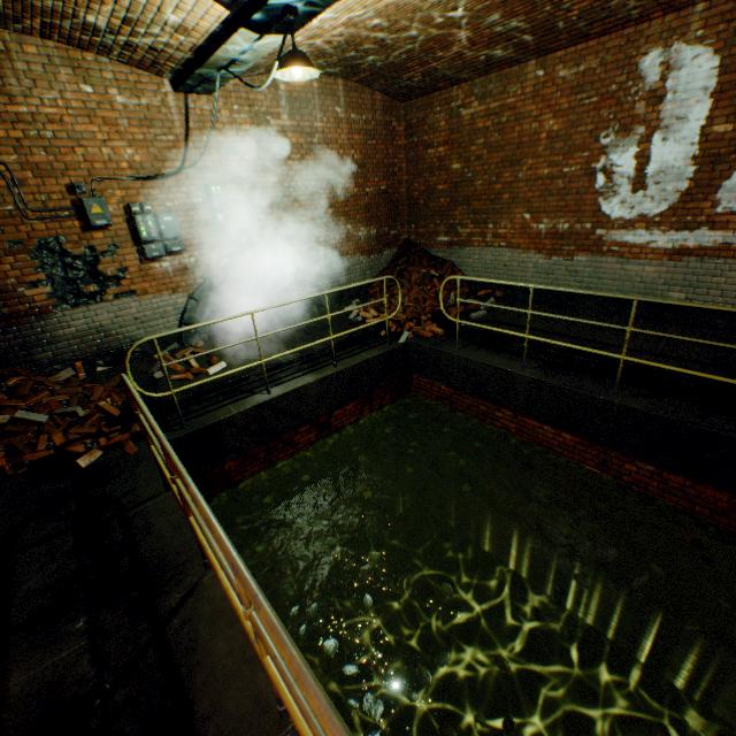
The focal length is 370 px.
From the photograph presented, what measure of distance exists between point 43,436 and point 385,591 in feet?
21.4

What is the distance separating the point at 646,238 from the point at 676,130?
1.43 metres

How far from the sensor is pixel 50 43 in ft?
15.3

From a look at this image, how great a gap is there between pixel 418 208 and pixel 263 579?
8535mm

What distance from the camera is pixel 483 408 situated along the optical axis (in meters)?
6.48

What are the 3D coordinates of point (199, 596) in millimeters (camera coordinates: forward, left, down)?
(2762, 1264, 1713)

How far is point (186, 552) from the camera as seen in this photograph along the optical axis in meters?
3.13

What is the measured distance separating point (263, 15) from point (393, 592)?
912 centimetres

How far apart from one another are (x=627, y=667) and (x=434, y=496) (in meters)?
4.10

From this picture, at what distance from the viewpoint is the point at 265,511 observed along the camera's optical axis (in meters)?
6.12

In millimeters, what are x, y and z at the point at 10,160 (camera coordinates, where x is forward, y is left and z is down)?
(4730, 4590, -2668)

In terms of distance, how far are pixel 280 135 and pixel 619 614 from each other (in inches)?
391

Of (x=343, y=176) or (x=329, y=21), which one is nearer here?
(x=329, y=21)

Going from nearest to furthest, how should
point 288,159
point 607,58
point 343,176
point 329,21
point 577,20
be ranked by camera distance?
1. point 329,21
2. point 577,20
3. point 607,58
4. point 288,159
5. point 343,176

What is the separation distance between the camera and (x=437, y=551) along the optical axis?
321 inches

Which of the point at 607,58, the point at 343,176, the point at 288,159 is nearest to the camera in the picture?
the point at 607,58

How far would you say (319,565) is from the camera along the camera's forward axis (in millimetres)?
7379

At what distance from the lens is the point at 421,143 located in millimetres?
8258

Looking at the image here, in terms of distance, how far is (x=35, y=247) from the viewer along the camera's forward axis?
5098mm

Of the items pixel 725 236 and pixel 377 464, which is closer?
pixel 725 236

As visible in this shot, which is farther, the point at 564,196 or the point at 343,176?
the point at 343,176

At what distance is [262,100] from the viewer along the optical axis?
6449mm

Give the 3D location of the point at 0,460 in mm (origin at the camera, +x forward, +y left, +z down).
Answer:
(4070, 4064, 1024)
